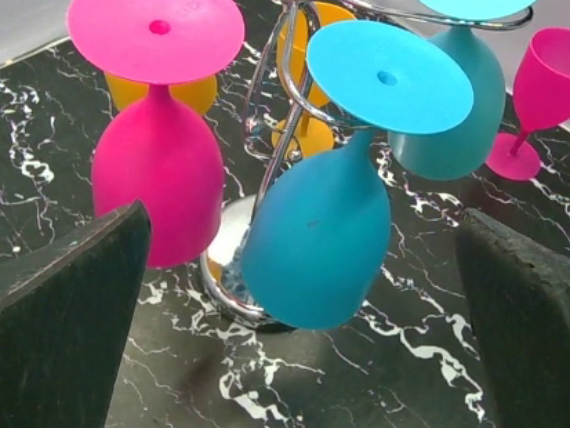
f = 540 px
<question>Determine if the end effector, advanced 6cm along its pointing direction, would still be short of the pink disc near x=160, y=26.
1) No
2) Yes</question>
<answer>2) Yes</answer>
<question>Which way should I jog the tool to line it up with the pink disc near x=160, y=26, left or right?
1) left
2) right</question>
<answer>1) left</answer>
